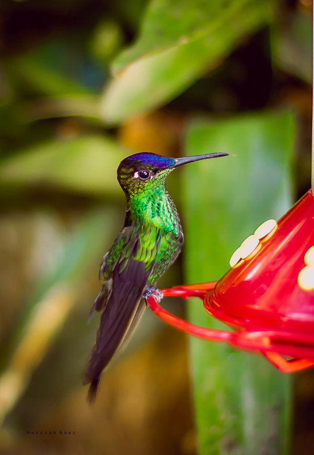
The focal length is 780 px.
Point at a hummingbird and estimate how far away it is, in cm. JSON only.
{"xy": [137, 253], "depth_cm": 28.3}
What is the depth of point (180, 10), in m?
0.40
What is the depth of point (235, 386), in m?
0.39
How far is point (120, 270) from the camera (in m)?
0.29
